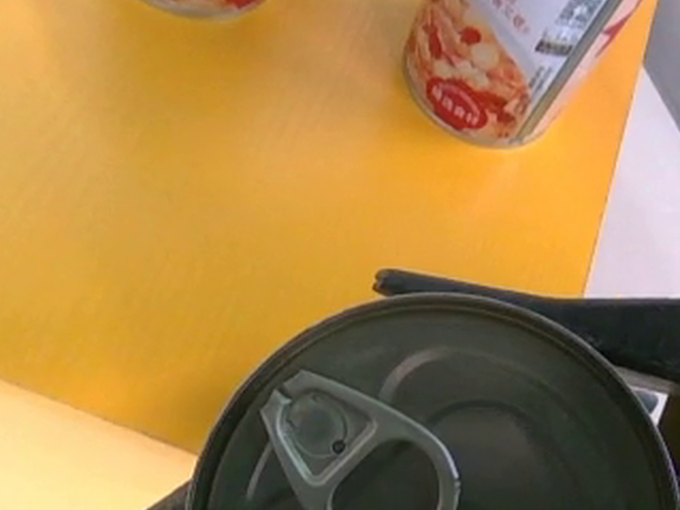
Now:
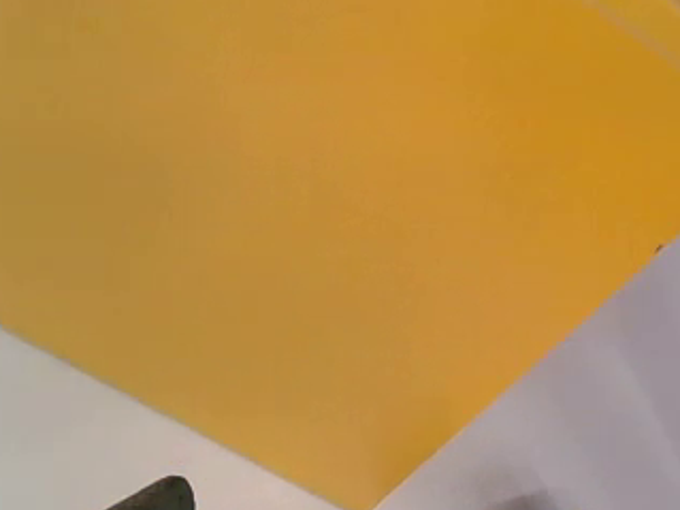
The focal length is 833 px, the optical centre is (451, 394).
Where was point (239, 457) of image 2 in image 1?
out of view
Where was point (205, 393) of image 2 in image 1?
out of view
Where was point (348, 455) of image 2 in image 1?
out of view
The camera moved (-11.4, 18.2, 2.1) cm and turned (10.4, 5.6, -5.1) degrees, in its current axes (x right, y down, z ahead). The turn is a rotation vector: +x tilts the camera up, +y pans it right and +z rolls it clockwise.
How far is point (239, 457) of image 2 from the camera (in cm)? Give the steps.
Same point in image 1: out of view, so can't triangulate
Depth by eye ~ 48.1 cm
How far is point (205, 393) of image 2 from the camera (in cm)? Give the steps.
Same point in image 1: out of view, so can't triangulate
Depth by eye ~ 43.9 cm
